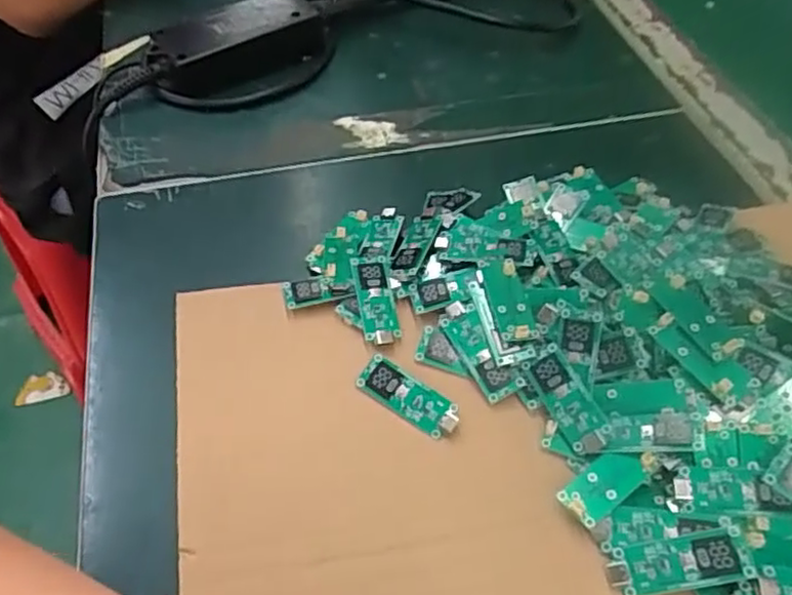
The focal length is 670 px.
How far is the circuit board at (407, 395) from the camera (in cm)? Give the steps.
Edge pixels: (363, 369), (455, 429)
Physical span ~ 5.2 cm
Span in pixels = sqrt((455 - 363)**2 + (429 - 369)**2) = 110 px
Depth = focal length * physical span / span in pixels = 670 * 5.2 / 110 = 31.7 cm
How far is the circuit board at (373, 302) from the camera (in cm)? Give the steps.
Edge pixels: (368, 259), (384, 345)
Physical span ~ 4.5 cm
Span in pixels = sqrt((384 - 368)**2 + (345 - 259)**2) = 87 px
Depth = focal length * physical span / span in pixels = 670 * 4.5 / 87 = 34.7 cm
